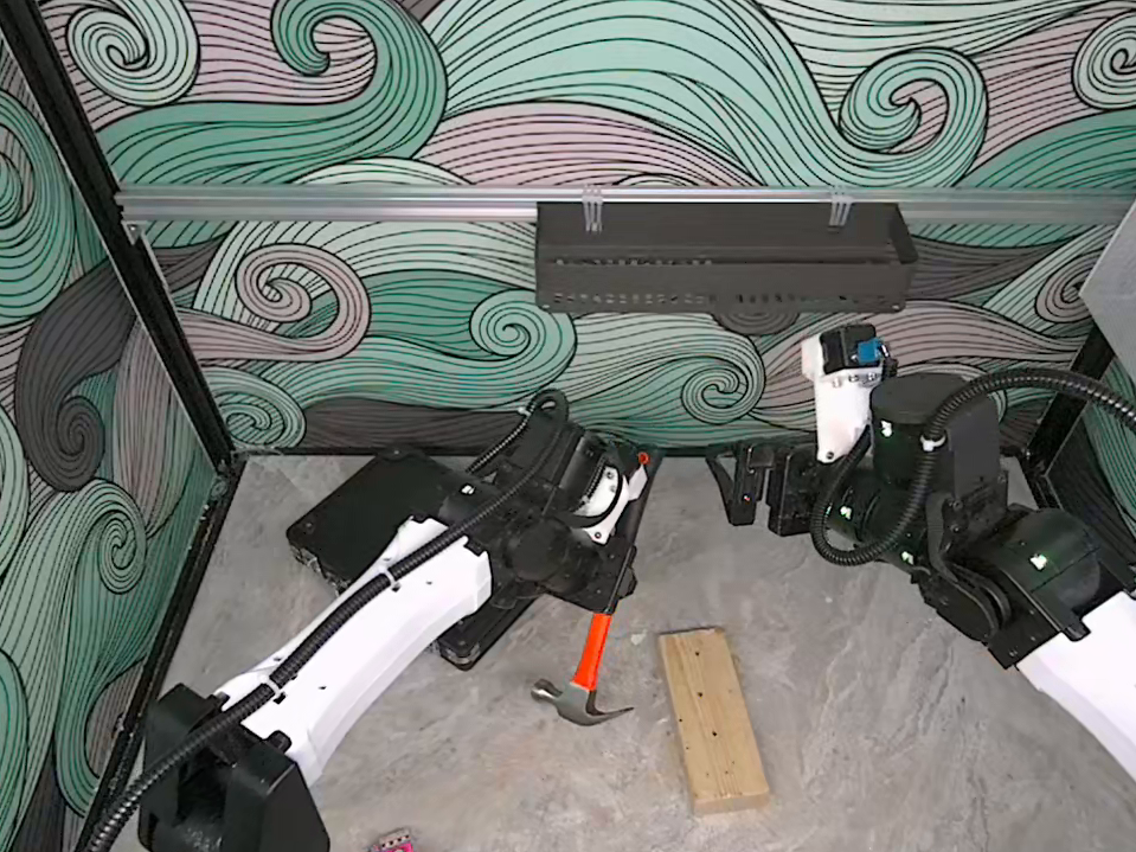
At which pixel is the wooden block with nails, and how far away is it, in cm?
(724, 764), 89.1 cm
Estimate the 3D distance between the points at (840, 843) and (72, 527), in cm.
87.8
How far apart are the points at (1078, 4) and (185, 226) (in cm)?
98.0
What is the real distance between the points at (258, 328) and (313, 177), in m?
0.239
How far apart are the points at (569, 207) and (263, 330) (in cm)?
44.6
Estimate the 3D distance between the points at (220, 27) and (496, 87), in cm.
27.1
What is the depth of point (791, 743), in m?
0.947
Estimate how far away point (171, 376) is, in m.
1.141
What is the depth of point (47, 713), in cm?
89.0
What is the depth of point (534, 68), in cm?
88.2
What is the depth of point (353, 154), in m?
0.949
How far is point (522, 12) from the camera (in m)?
0.841
